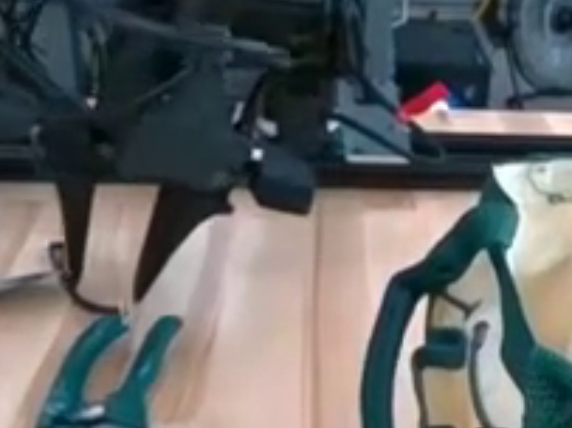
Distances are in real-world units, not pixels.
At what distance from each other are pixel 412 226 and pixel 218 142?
0.228 metres

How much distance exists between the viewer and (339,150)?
0.693 meters

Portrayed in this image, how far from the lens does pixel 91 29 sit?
0.408 m

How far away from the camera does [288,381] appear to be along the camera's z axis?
46.4 centimetres

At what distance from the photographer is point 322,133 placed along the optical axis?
679 mm

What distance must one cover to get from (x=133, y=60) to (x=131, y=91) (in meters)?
0.016

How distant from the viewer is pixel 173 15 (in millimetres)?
415

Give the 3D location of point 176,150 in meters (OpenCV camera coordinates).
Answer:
(-0.049, -0.028, 0.440)

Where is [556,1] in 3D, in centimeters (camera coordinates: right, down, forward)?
(101.3, -78.9, 342.3)

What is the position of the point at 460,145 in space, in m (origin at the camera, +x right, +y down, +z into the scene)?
(0.138, -0.053, 0.717)

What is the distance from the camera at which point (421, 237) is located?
0.609 m

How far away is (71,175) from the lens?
1.584 ft

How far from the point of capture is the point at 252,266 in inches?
22.71

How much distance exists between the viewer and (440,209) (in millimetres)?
651
